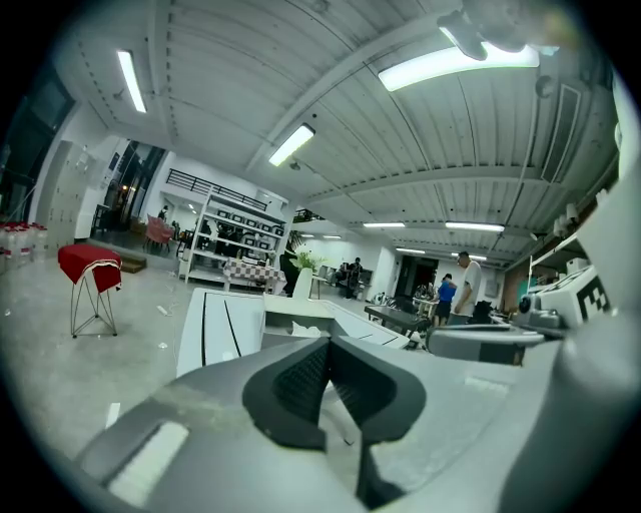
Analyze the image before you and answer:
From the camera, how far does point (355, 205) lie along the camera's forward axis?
3.75 meters

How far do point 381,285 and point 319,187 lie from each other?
3.48 m

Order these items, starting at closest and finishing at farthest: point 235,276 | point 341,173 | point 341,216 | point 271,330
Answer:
1. point 271,330
2. point 235,276
3. point 341,173
4. point 341,216

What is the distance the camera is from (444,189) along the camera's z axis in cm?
209.3

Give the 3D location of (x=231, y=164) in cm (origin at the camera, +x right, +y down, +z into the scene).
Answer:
(-212.5, -223.1, 288.6)

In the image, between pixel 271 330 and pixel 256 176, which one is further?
pixel 256 176

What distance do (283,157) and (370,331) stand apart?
2.54 metres

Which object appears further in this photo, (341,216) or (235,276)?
(341,216)

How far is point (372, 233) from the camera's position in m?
4.83

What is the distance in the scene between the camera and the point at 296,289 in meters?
0.69

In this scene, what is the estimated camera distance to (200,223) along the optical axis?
2533 mm

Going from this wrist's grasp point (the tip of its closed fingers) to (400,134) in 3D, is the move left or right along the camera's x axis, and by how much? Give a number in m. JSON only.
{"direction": "right", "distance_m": 0.975}

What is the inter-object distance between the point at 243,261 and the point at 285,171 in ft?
7.29

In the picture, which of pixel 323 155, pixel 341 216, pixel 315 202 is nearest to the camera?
pixel 323 155

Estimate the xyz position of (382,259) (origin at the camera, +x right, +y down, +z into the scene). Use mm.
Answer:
(1925, -30, 4716)

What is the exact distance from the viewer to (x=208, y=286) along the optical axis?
2609 mm

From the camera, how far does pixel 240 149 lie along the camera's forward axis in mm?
2450

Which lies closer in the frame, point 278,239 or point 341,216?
point 278,239

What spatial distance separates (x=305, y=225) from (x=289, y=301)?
14.771 feet

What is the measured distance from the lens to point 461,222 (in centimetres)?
223.9

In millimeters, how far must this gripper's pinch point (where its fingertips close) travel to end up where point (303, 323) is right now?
393

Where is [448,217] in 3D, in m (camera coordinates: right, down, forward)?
(2.906, -0.976, 2.851)

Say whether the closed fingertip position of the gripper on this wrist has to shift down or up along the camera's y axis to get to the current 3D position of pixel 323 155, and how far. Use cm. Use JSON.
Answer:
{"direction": "up", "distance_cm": 184.5}

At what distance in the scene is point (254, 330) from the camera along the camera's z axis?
0.40 metres

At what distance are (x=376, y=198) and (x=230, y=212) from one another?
10.538 feet

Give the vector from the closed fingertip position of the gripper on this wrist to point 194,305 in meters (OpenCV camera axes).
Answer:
(-0.423, 0.093, 0.284)

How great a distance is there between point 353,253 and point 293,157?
3.31 m
